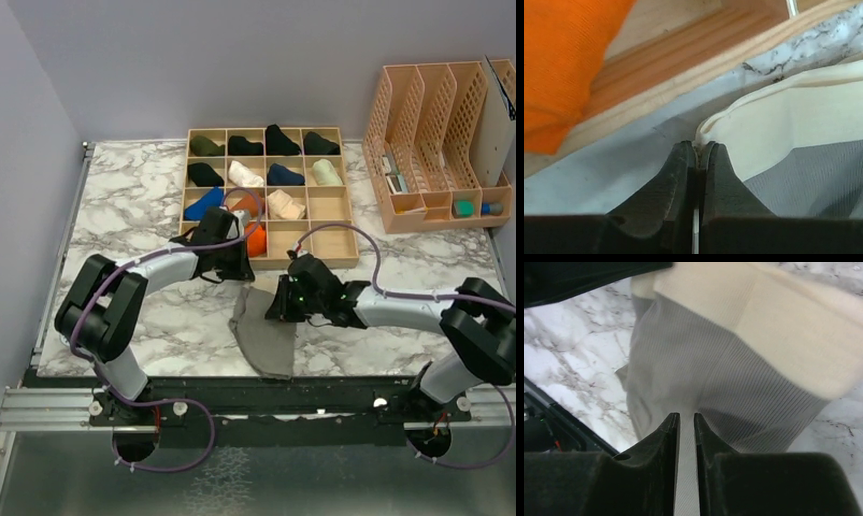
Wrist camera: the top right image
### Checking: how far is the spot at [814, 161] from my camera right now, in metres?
0.199m.

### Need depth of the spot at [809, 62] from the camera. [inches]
7.4in.

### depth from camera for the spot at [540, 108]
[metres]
0.085m.

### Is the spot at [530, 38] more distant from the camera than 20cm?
No.

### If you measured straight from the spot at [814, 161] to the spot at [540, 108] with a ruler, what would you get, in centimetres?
15.6cm.

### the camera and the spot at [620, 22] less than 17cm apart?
Yes.

